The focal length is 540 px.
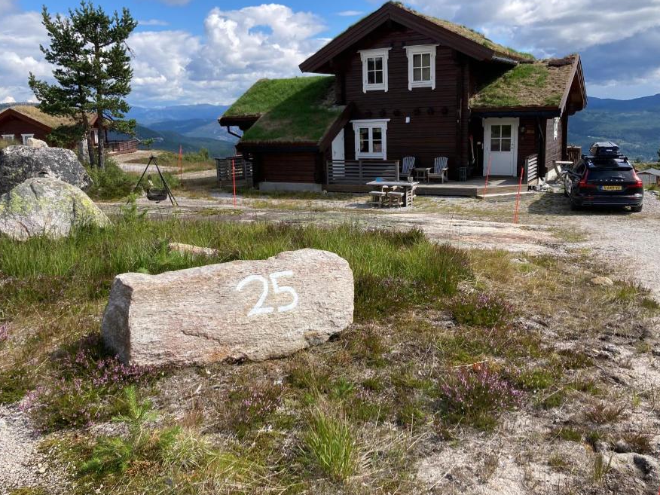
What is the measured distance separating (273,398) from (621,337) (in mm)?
4268

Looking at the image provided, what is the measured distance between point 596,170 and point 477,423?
48.1 feet

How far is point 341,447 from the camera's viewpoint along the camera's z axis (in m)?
3.98

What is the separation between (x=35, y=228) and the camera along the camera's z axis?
9640mm

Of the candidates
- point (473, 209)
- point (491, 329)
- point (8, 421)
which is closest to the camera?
point (8, 421)

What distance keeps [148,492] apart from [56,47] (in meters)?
26.0

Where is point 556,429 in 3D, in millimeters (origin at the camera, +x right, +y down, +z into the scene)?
(1902, 1529, 4499)

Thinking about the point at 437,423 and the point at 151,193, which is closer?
the point at 437,423

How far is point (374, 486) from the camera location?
3.84m

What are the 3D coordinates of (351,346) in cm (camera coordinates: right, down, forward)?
(24, 109, 590)

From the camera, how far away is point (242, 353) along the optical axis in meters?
5.57

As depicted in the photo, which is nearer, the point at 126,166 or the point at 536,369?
the point at 536,369

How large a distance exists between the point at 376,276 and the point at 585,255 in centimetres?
526

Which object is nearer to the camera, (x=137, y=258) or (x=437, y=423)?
(x=437, y=423)

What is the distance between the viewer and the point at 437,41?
72.7ft

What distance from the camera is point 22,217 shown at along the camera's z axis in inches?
380

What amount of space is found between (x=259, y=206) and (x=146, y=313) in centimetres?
1523

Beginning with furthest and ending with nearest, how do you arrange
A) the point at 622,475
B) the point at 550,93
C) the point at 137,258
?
the point at 550,93
the point at 137,258
the point at 622,475

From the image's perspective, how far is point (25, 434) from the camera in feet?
14.8

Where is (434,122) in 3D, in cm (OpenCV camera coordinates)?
(457, -547, 2318)

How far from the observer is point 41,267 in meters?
7.98

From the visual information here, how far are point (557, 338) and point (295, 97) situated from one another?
76.7ft

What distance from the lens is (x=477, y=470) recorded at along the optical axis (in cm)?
401
